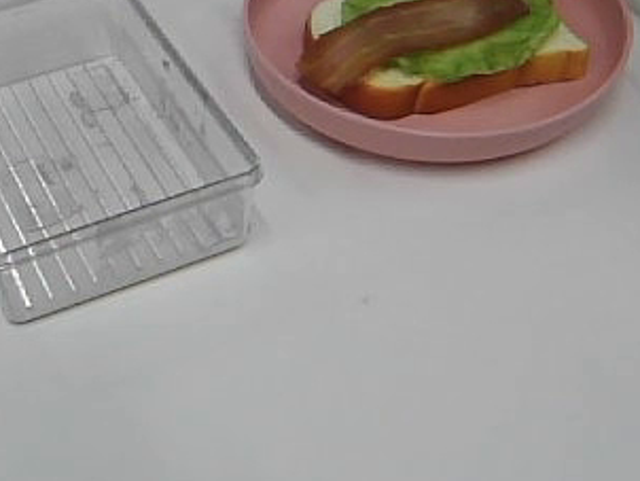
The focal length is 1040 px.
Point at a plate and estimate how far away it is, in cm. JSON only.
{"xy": [509, 123], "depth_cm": 54.8}
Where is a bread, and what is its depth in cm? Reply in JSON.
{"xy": [386, 94], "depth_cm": 54.6}
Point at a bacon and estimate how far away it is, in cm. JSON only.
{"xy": [475, 9], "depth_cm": 55.9}
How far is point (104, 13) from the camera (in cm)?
58.7
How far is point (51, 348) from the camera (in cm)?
46.6
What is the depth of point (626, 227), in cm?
50.5
